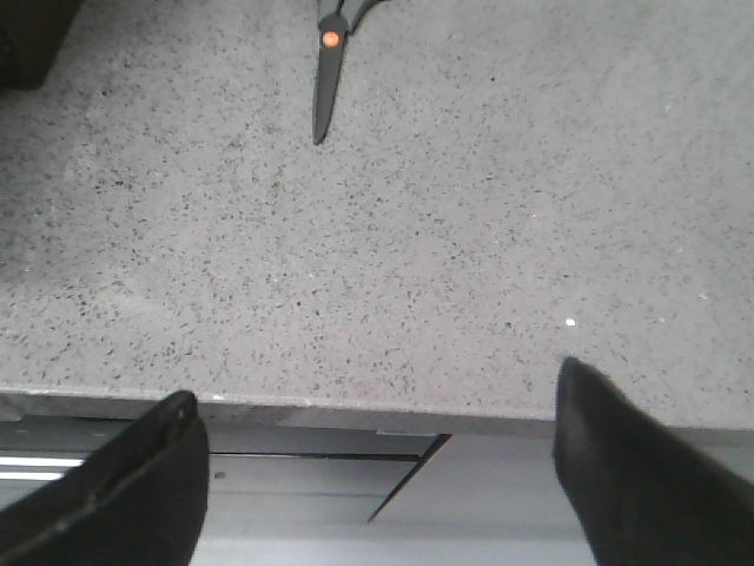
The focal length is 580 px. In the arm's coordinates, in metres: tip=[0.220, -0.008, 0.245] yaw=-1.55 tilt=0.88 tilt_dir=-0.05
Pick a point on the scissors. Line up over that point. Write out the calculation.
Scissors: pixel (342, 24)
Spot straight below the gripper: (359, 520)
Error right in the picture ≈ -0.012 m
Error up in the picture ≈ 0.292 m
Picture right, in the arm's axes = (cos(yaw), sin(yaw)) = (cos(-1.55), sin(-1.55)) = (0.021, -1.000)
Picture up, in the arm's axes = (-sin(yaw), cos(yaw)) = (1.000, 0.021)
Move = error right · picture right + error up · picture up = -0.012 · (0.021, -1.000) + 0.292 · (1.000, 0.021) = (0.292, 0.018) m
Target = tip + move = (0.220, -0.008) + (0.292, 0.018) = (0.512, 0.010) m
Distance to move = √(0.292² + 0.018²) = 0.293 m
Lined up before the move (within 0.02 m)? 0.293 ≥ 0.02, so no
